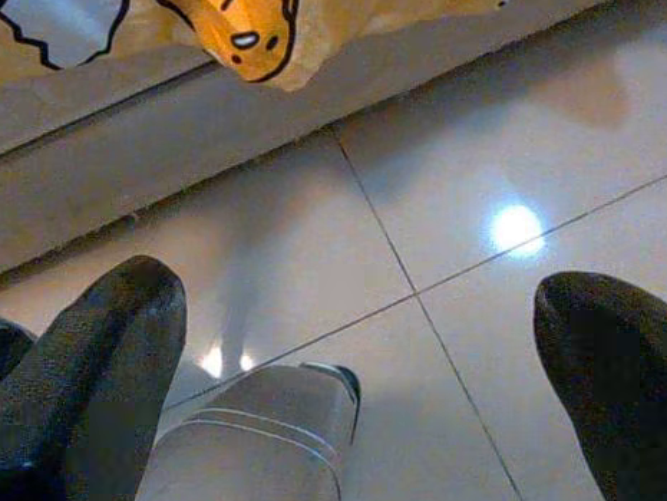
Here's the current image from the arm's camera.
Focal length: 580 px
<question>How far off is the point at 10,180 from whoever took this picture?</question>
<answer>Looking through the camera, the point at 10,180 is about 56.3 centimetres away.</answer>
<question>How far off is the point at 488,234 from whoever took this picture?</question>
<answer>Looking through the camera, the point at 488,234 is about 72.6 centimetres away.</answer>
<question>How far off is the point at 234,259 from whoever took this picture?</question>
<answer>Looking through the camera, the point at 234,259 is about 72.4 centimetres away.</answer>
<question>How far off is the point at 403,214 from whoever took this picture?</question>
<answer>Looking through the camera, the point at 403,214 is about 73.2 centimetres away.</answer>
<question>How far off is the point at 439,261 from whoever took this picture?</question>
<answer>Looking through the camera, the point at 439,261 is about 72.1 centimetres away.</answer>
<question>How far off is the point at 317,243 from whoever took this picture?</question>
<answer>Looking through the camera, the point at 317,243 is about 72.7 centimetres away.</answer>
